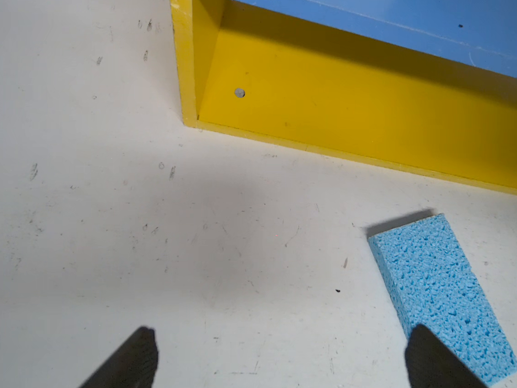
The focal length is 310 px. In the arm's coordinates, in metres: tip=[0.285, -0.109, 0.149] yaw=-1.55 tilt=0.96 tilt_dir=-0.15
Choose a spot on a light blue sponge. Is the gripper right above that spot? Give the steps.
Light blue sponge: at (443, 294)
Going straight down, the gripper lands at: (233, 335)
Gap right in the image ≈ 0.163 m
Gap up in the image ≈ 0.026 m
Image right, in the arm's axes = (cos(yaw), sin(yaw)) = (cos(-1.55), sin(-1.55)) = (0.021, -1.000)
Image up, in the arm's axes = (-sin(yaw), cos(yaw)) = (1.000, 0.021)
Move = gap right · image right + gap up · image up = 0.163 · (0.021, -1.000) + 0.026 · (1.000, 0.021) = (0.029, -0.162) m
Goal = tip + move = (0.285, -0.109) + (0.029, -0.162) = (0.314, -0.271) m
Length of the move = √(0.029² + (-0.162)²) = 0.165 m
Lined up (within 0.02 m)? 0.165 ≥ 0.02, so no
